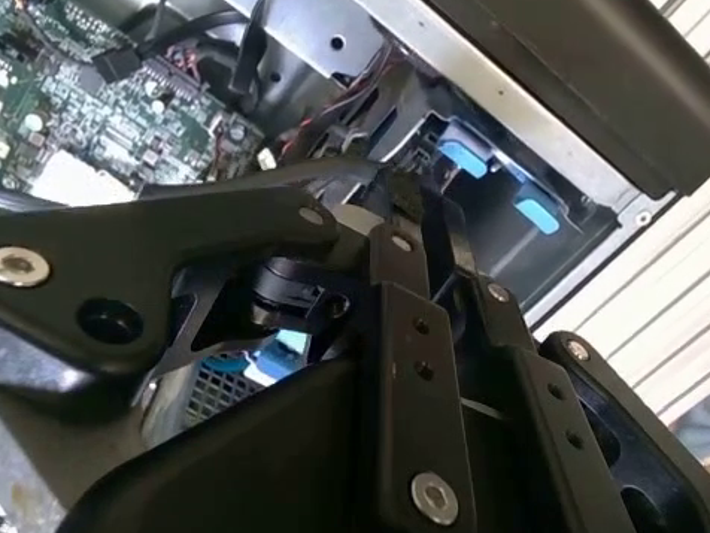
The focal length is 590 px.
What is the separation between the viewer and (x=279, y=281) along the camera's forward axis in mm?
107

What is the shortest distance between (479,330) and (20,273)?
0.074m

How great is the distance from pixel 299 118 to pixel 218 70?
4.9 cm

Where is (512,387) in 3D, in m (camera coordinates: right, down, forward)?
(0.025, 0.019, 0.092)

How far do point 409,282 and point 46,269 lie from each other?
0.060 m

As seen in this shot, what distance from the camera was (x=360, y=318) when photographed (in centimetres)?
9.7

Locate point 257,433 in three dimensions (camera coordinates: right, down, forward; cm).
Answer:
(-1.1, 2.0, 7.2)

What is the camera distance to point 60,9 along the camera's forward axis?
283mm

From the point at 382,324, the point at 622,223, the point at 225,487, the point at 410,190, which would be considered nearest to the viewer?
the point at 225,487

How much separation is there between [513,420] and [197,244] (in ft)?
0.178

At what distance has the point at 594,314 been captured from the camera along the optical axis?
40.1 cm

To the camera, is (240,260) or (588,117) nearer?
(240,260)

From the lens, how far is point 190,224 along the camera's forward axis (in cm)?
9.2

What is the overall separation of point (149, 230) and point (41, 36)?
0.816ft

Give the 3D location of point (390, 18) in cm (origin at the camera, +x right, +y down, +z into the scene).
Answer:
(0.9, -6.2, 14.5)

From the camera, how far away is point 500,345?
0.339 feet

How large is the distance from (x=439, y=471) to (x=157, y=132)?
286 millimetres

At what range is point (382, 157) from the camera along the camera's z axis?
0.608 ft

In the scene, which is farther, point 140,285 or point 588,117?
point 588,117

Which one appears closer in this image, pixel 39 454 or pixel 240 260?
pixel 39 454

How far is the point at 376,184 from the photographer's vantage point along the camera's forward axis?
14.9 centimetres

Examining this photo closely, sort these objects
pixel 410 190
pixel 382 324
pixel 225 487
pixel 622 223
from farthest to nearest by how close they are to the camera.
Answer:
1. pixel 622 223
2. pixel 410 190
3. pixel 382 324
4. pixel 225 487

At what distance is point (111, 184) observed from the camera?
1.065 feet
